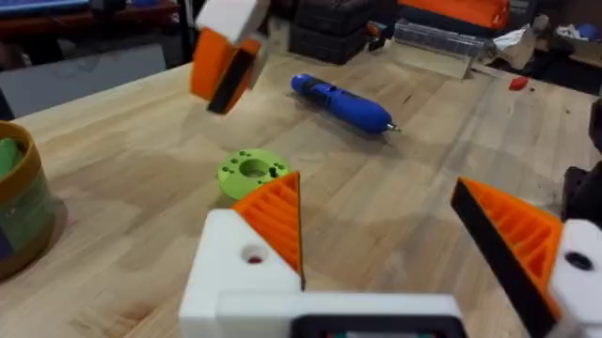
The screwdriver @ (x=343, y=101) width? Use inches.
1.8 in
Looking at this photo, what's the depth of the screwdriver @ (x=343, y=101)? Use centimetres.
56.2 cm
